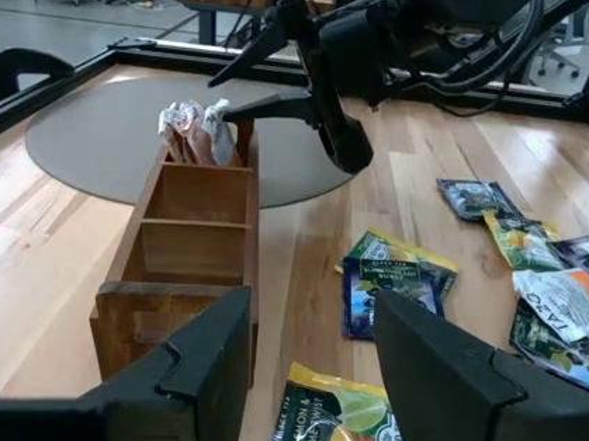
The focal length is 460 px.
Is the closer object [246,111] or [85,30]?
[246,111]

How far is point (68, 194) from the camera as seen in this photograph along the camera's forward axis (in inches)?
15.60

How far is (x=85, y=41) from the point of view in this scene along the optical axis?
3.17 m

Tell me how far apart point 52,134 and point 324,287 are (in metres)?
0.35

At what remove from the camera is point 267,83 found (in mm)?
710

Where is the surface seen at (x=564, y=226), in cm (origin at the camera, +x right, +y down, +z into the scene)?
(25.6, 0.6, 43.7)

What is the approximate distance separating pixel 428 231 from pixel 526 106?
16.10 inches

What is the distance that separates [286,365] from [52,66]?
53.0 centimetres

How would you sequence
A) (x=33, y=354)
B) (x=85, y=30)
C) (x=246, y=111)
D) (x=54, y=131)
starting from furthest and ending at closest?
(x=85, y=30), (x=54, y=131), (x=246, y=111), (x=33, y=354)

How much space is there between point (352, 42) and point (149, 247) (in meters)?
0.20

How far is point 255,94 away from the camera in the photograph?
0.66 metres

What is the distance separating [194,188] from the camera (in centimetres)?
35.4

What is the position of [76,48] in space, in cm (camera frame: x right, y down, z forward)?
(-144.7, -114.2, 299.1)

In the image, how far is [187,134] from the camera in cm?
35.1

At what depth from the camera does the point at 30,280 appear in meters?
0.30

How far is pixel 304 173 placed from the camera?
0.47 m

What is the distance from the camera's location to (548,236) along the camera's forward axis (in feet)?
1.34

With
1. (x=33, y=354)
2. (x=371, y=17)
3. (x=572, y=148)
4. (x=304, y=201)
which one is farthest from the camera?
(x=572, y=148)

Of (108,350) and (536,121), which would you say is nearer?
(108,350)

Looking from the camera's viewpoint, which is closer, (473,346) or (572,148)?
(473,346)

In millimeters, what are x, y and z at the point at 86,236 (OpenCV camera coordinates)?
(-163, 13, 350)

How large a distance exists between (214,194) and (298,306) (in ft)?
0.37

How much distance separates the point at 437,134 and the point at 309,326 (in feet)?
1.30
